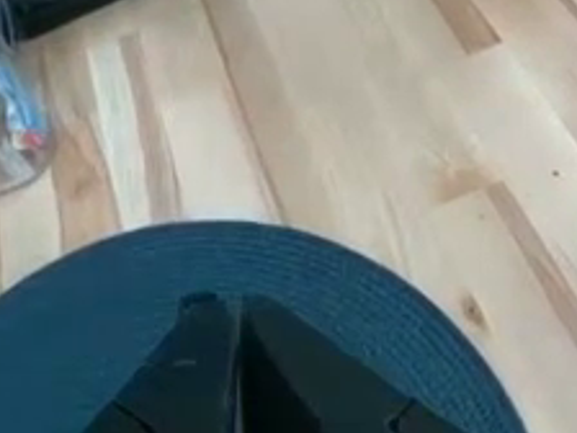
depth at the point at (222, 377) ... 80 mm
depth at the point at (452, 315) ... 443 mm
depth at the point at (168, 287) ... 491 mm
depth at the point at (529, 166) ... 482 mm
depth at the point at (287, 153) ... 531 mm
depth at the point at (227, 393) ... 77 mm
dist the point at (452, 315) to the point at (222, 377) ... 375 mm
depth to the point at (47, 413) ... 461 mm
